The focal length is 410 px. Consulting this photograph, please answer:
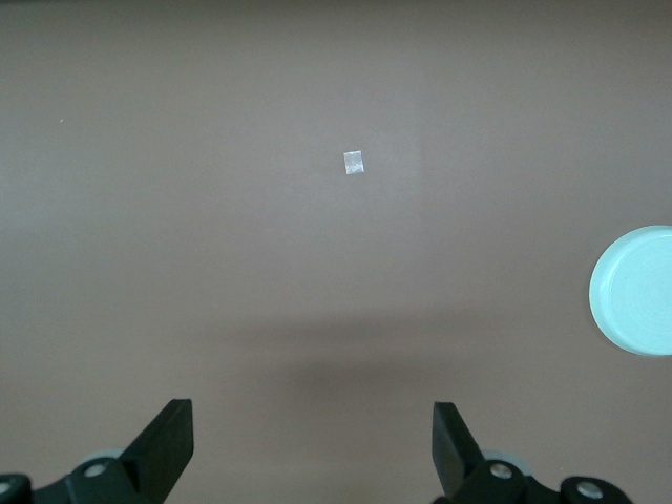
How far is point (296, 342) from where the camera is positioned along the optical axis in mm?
582

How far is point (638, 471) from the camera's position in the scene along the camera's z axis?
57.6 centimetres

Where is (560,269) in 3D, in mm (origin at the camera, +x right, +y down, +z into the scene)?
(304, 18, 557)

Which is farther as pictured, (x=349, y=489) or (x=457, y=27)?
(x=349, y=489)

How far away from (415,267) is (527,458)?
12.68 inches

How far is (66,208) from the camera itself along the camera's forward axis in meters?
0.580

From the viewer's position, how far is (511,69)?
536 millimetres

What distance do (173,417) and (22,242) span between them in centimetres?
61.2

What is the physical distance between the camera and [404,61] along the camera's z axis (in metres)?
0.541

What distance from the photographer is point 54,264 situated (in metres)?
0.587

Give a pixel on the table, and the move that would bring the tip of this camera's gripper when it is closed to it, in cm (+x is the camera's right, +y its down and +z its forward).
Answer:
(313, 414), offset (-2.7, 16.7, 42.5)

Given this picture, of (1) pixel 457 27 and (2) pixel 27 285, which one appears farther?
(2) pixel 27 285

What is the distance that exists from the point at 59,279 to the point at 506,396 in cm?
66.8

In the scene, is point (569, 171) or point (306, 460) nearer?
point (569, 171)

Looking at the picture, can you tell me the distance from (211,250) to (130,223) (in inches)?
4.85

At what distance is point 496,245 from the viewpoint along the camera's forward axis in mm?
557

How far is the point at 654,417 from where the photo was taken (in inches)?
22.45

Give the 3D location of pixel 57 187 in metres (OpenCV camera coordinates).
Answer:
(-0.404, -0.099, 0.578)
